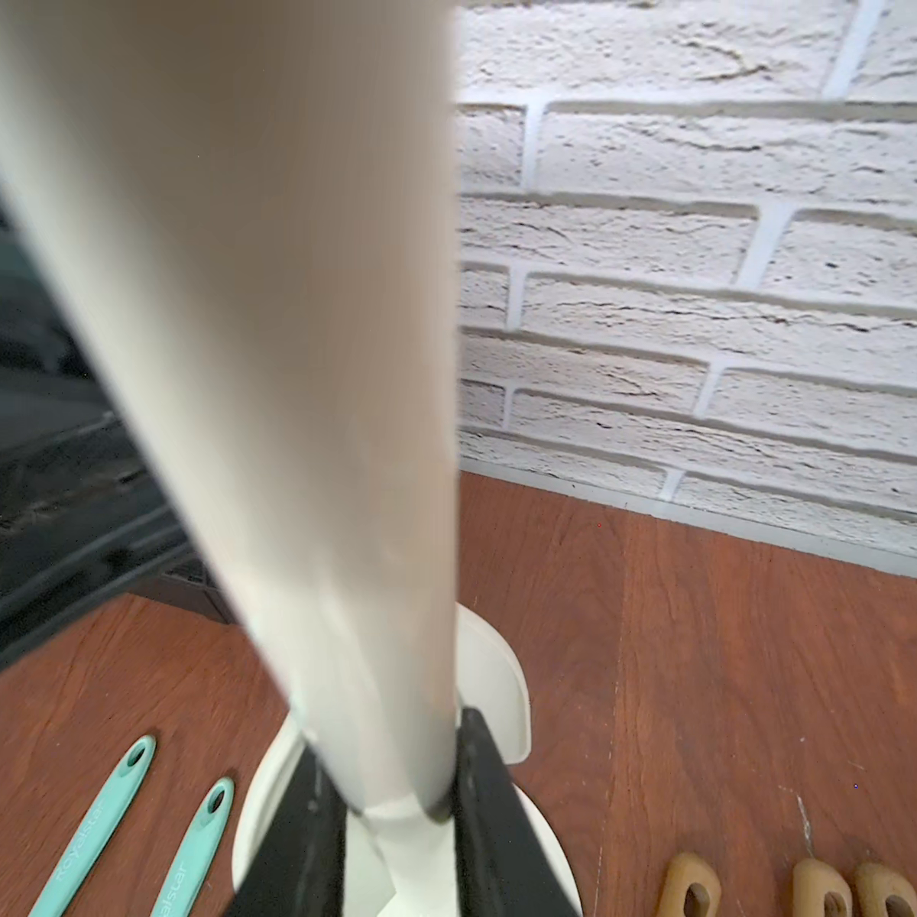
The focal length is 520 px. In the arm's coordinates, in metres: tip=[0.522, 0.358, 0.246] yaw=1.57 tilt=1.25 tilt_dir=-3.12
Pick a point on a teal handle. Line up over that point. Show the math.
Teal handle: pixel (102, 819)
Going straight down, the gripper lands at: (442, 908)
Gap right in the picture ≈ -0.190 m
Gap up in the picture ≈ 0.036 m
Picture right, in the arm's axes = (cos(yaw), sin(yaw)) = (cos(1.57), sin(1.57)) = (0.001, 1.000)
Picture up, in the arm's axes = (-sin(yaw), cos(yaw)) = (-1.000, 0.001)
Move = gap right · picture right + gap up · picture up = -0.190 · (0.001, 1.000) + 0.036 · (-1.000, 0.001) = (-0.036, -0.190) m
Goal = tip + move = (0.522, 0.358) + (-0.036, -0.190) = (0.486, 0.168) m
Length of the move = √((-0.036)² + (-0.190)²) = 0.193 m
Already lined up (within 0.02 m)? 0.193 ≥ 0.02, so no
